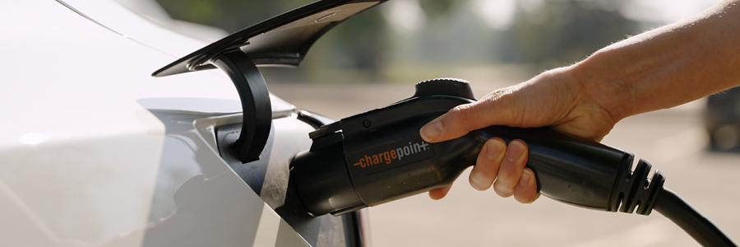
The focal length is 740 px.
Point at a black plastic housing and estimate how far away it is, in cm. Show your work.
Location: (446, 161)
Opposite edges: (298, 155), (659, 178)
Span in pixels = sqrt((659 - 298)^2 + (178 - 155)^2) = 362 px
Actual span: about 23.5 cm
Depth = focal length * actual span / span in pixels = 740 * 23.5 / 362 = 48.0 cm
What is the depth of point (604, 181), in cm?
47.4
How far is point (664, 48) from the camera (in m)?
0.546
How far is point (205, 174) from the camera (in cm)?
38.9
